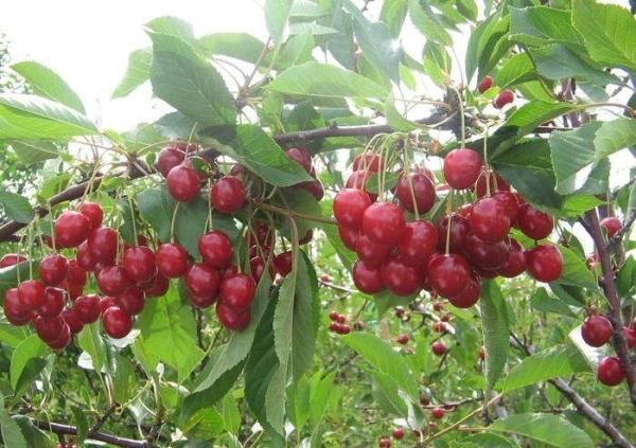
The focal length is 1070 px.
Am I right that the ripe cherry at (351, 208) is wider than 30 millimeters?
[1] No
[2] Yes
1
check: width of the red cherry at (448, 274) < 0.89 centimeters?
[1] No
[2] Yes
1
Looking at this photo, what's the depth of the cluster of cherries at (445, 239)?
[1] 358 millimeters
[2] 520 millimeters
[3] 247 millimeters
2
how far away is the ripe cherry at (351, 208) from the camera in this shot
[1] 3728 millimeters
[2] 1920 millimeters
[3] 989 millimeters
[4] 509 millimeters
4
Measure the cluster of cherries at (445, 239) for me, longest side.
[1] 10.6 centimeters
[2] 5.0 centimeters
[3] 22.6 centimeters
1
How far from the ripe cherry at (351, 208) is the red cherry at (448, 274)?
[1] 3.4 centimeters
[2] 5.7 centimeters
2
